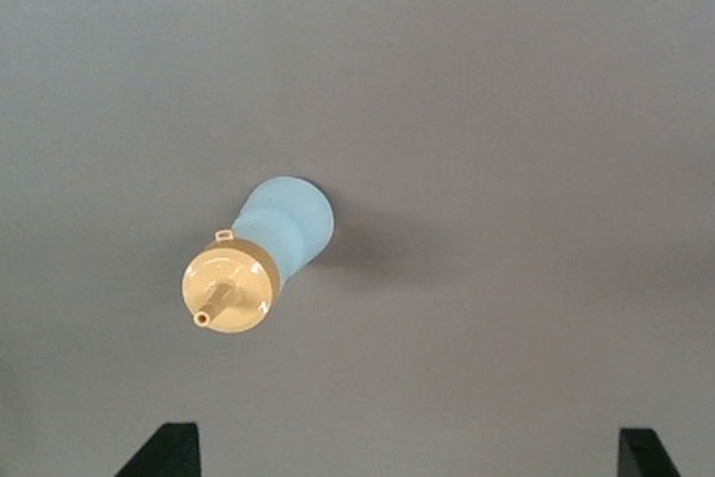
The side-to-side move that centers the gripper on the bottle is 11.8 centimetres left.
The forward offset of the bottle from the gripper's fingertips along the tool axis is 24.4 centimetres.
